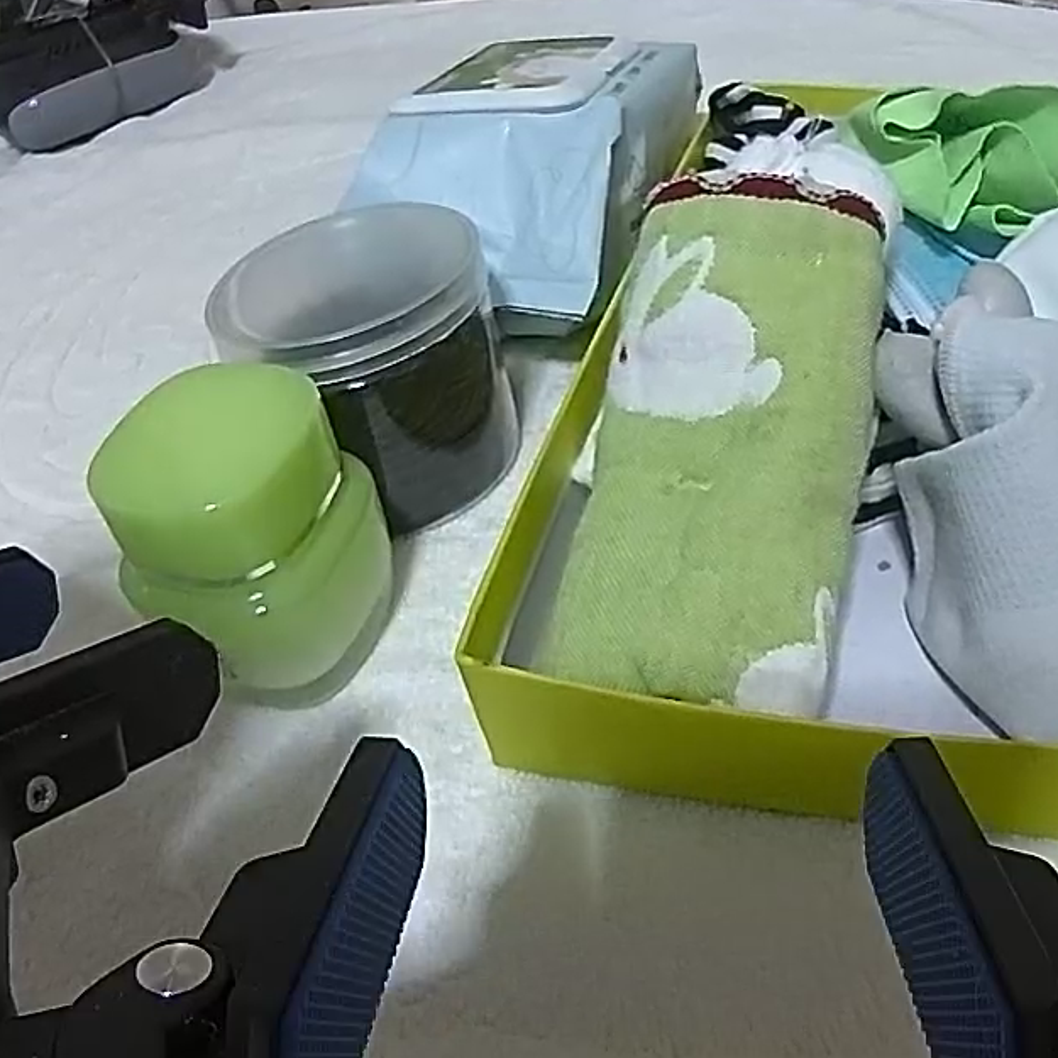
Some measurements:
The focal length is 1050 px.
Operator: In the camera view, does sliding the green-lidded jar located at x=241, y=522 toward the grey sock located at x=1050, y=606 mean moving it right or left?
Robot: Right
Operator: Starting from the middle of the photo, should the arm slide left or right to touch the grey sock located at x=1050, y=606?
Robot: Right
